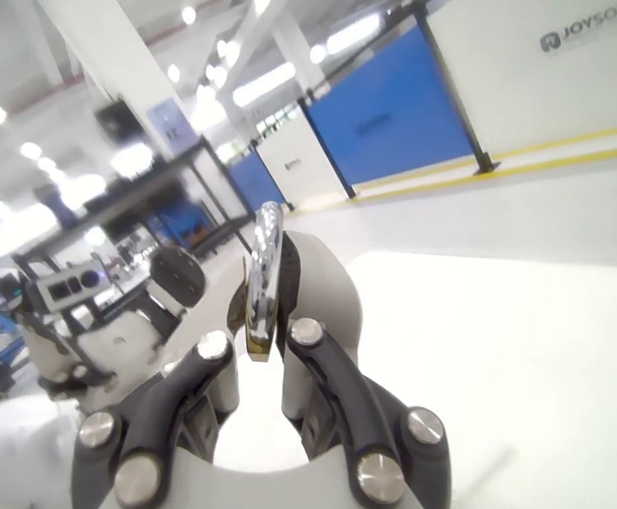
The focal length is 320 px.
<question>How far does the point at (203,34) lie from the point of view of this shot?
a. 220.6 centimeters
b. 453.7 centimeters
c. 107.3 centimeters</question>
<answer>b</answer>
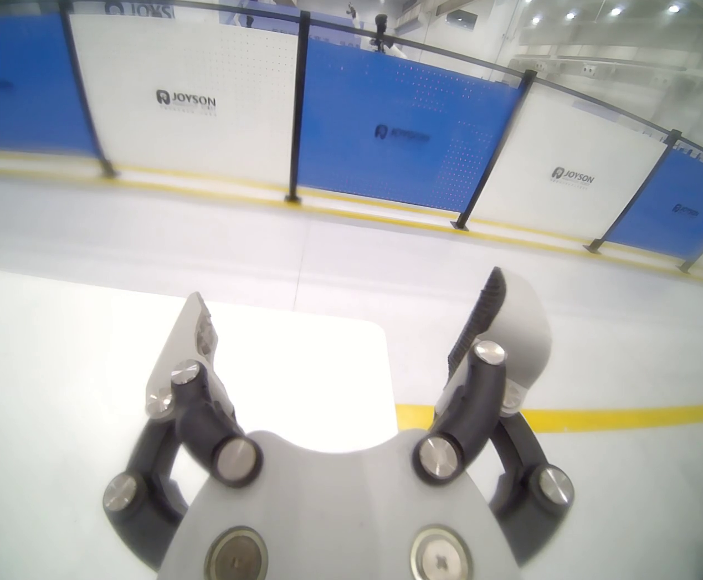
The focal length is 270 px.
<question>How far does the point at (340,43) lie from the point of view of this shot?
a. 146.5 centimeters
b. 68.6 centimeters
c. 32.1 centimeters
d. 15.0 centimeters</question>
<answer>a</answer>
